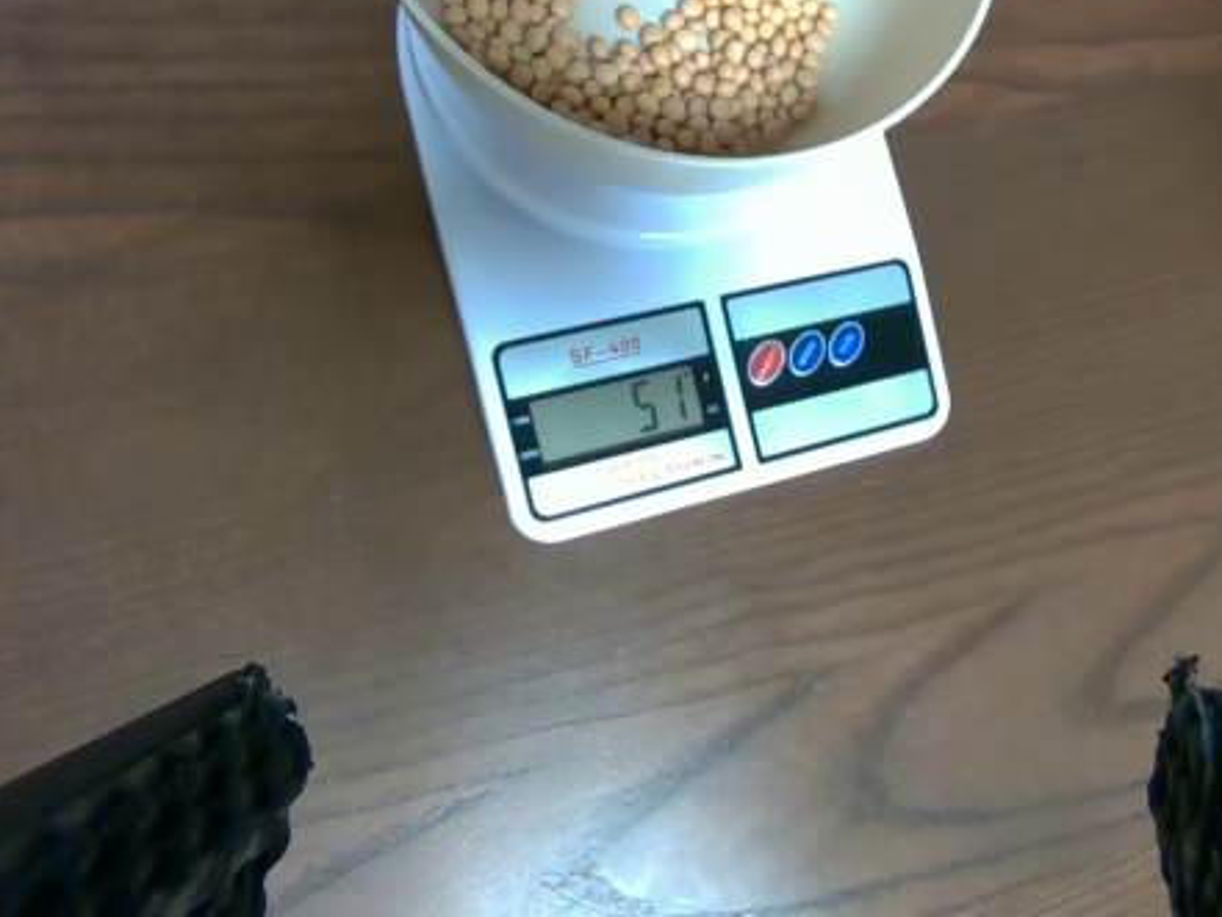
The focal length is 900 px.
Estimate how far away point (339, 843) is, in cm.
25.8
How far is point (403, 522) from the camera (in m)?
0.274
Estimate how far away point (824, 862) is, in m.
0.294
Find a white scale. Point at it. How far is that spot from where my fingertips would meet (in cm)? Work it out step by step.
Where the fingertips would meet: pixel (726, 739), depth: about 9.5 cm
White scale: pixel (702, 333), depth: about 28.6 cm
Ahead = object depth - fingertip depth = 28.6 - 9.5 = 19.1 cm
Right of the fingertips: about -1.0 cm
Down from the fingertips: about -6.1 cm
Straight-line distance = sqrt(ahead^2 + right^2 + down^2) = sqrt(19.1^2 + (-1.0)^2 + (-6.1)^2) = 20.1 cm
